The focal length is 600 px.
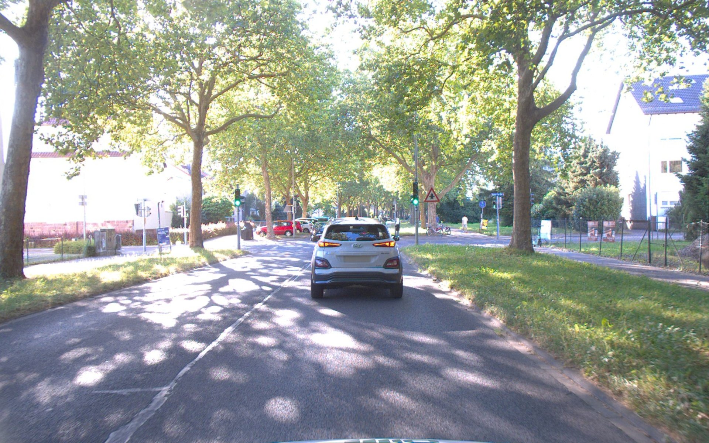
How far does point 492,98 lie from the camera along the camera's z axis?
26740mm

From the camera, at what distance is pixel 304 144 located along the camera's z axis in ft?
158

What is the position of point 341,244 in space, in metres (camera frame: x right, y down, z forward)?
(-0.34, 0.47, 11.06)

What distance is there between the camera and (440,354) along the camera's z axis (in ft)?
22.6

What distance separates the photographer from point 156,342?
7.63 metres

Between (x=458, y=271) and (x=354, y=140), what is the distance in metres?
32.0

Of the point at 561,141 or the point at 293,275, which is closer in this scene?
the point at 293,275

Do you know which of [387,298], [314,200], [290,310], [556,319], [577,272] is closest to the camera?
[556,319]

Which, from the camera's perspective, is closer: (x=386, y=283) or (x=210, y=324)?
(x=210, y=324)

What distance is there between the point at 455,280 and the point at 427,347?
623 cm

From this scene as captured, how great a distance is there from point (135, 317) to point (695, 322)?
8.20 meters

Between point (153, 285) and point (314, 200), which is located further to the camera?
point (314, 200)

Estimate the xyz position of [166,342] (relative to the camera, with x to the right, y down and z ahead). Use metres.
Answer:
(-2.54, 1.55, 7.82)

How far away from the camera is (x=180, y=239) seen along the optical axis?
161 ft

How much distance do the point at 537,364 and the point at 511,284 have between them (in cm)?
583

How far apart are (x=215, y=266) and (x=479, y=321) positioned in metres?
14.5

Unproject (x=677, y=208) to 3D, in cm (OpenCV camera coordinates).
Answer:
(2697, -77, 5065)

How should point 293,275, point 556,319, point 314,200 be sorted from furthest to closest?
point 314,200
point 293,275
point 556,319

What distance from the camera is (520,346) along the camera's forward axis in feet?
23.8

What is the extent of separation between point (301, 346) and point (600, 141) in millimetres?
52595

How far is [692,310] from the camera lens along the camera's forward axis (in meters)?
8.32

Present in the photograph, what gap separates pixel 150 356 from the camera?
6.93 meters

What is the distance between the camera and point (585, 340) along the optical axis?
6156 mm
